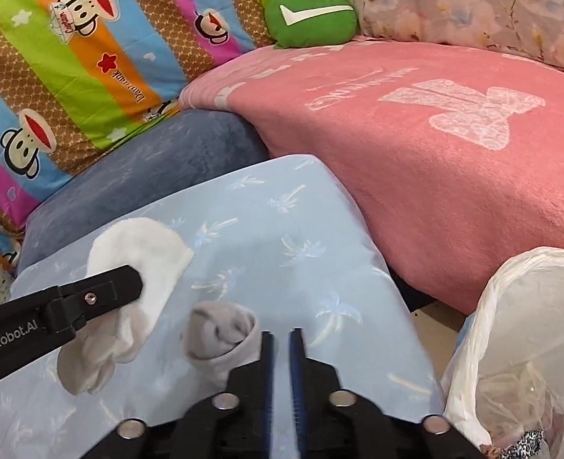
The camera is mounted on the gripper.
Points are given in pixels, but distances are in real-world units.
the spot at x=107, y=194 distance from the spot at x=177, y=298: 0.480 m
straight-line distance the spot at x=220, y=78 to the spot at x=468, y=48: 0.779 m
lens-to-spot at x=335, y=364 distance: 0.195 m
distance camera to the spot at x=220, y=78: 0.894 m
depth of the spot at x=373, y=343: 0.200 m
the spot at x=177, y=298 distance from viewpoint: 0.288 m
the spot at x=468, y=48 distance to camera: 0.649 m
